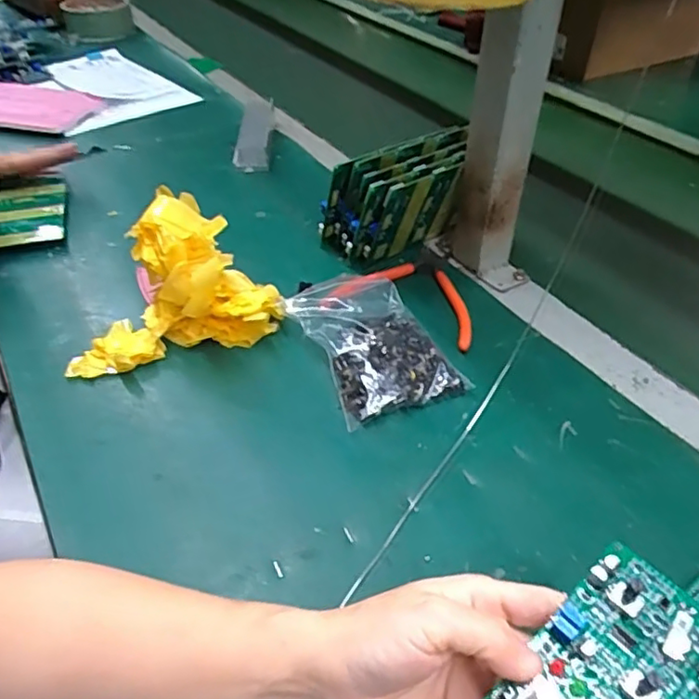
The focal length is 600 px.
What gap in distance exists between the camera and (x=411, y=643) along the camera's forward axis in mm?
237

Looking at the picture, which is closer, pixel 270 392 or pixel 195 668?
pixel 195 668

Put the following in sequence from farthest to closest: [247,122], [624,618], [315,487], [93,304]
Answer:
[247,122] > [93,304] > [315,487] > [624,618]

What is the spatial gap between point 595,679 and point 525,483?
0.173 meters

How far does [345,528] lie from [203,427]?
5.17 inches

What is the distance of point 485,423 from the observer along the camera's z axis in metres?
0.432

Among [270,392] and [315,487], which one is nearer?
[315,487]

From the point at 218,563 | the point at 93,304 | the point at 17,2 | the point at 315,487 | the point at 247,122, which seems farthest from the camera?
the point at 17,2

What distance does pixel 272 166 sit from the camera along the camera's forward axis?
745 millimetres

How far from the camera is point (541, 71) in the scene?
46.7 cm

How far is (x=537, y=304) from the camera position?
0.543m

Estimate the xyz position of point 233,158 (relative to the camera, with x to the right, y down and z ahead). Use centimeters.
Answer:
(-14.0, -23.2, 73.9)

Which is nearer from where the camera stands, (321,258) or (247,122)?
(321,258)

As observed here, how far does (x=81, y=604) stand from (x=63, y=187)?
1.671ft

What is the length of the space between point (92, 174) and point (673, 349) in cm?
68.4

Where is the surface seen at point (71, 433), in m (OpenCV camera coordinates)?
(-0.196, 0.060, 0.435)

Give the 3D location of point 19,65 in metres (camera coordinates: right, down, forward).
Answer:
(-0.481, -0.414, 0.899)

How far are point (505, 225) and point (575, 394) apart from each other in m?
0.179

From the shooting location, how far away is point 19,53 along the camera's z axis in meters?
0.912

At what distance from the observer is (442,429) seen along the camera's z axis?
43.4 cm

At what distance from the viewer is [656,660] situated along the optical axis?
23.8 cm

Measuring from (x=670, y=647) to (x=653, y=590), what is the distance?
0.026m

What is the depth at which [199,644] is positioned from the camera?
0.267 metres
